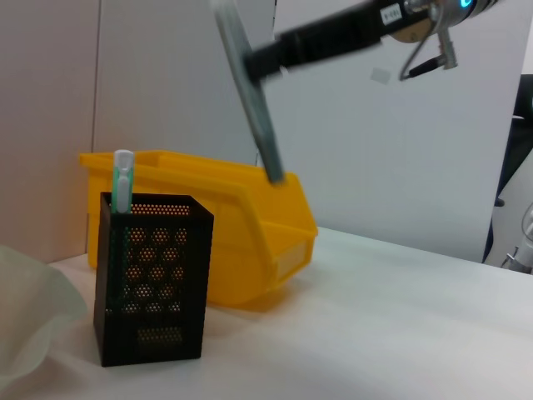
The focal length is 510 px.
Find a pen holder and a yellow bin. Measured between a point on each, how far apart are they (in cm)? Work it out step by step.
Pen holder: pixel (154, 252), depth ≈ 34.8 cm
Yellow bin: pixel (265, 237), depth ≈ 44.6 cm
Gap in the image plane ≈ 7.7 cm
Depth gap = 44.6 − 34.8 = 9.8 cm
Total distance = √(gap in the image plane² + depth gap²) = √(7.7² + 9.8²) = 12.5 cm
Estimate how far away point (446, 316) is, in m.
0.530
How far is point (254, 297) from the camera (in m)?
0.461
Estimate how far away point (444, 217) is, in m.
0.816
